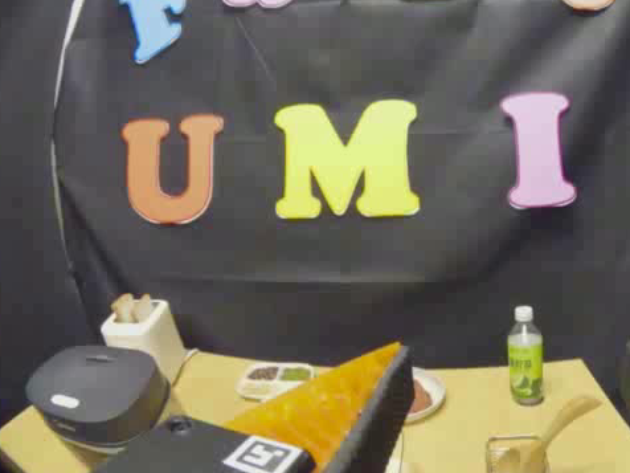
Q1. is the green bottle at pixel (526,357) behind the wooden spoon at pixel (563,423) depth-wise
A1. Yep.

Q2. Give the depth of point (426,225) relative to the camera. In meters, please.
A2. Close to 0.936 m.

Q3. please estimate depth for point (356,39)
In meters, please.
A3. 0.898 m or so.

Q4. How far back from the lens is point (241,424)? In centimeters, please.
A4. Depth: 10.7 cm.

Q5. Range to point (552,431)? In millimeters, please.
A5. Around 386 mm.

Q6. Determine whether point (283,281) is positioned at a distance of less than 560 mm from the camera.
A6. Nope.

